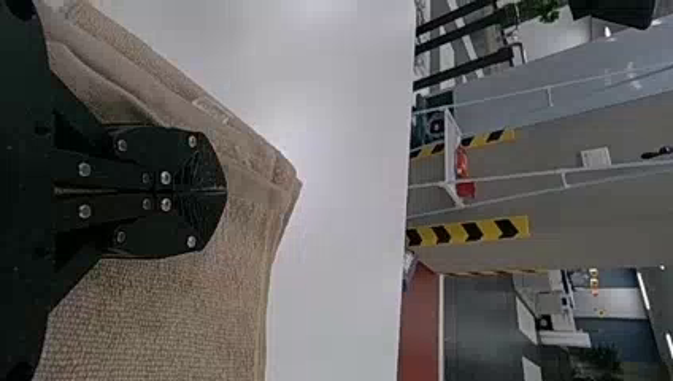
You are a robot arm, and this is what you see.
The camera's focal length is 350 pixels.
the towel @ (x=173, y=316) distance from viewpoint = 19 centimetres.
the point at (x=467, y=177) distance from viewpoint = 201 centimetres.
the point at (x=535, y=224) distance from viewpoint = 187 centimetres.
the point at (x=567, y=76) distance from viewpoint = 214 centimetres.
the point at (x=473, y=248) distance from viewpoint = 219 centimetres.
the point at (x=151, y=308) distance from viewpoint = 18 centimetres.
